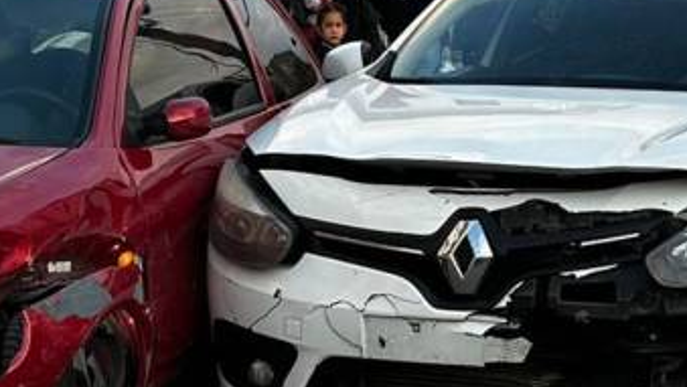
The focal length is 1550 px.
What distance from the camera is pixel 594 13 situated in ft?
18.1

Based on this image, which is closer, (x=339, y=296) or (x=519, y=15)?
(x=339, y=296)

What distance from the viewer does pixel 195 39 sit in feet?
18.1

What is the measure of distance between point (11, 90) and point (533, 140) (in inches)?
63.1

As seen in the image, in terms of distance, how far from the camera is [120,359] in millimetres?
4407

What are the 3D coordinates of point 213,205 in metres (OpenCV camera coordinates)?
(-0.40, 0.04, 4.74)

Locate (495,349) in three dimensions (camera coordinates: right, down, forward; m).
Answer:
(0.40, 0.41, 4.06)

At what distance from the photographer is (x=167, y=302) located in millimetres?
4721

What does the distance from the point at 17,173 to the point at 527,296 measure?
55.6 inches

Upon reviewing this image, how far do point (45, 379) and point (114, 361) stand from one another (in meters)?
0.54

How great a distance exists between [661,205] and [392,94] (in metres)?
1.39

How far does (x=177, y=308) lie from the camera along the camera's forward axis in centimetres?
480

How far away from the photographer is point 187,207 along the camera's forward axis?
16.1ft

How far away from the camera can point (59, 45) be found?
4.88 m

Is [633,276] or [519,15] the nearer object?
[633,276]

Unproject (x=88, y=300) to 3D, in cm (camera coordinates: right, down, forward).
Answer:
(-67, 28, 408)

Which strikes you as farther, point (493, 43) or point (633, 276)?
point (493, 43)

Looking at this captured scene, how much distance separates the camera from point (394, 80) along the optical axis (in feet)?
18.2

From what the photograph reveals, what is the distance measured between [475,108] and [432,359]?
1019 mm

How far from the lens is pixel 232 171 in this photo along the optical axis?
15.6 feet

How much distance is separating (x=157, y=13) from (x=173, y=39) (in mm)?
114
